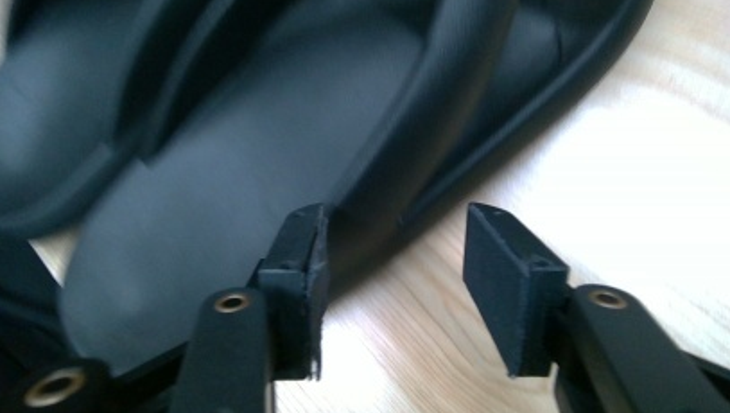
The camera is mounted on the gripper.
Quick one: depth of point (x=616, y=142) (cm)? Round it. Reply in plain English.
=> Point (x=616, y=142) lies at roughly 15cm from the camera.
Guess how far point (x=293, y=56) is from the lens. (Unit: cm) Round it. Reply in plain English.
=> From where the picture was taken, point (x=293, y=56) is about 16cm away.
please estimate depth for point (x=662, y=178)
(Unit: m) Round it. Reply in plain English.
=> Looking through the camera, point (x=662, y=178) is about 0.15m away.
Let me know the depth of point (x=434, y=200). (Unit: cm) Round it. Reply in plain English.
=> From where the picture was taken, point (x=434, y=200) is about 15cm away.
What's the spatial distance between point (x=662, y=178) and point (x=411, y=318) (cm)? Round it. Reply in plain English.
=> The distance of point (x=662, y=178) from point (x=411, y=318) is about 11cm.
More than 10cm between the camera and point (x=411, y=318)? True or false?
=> True
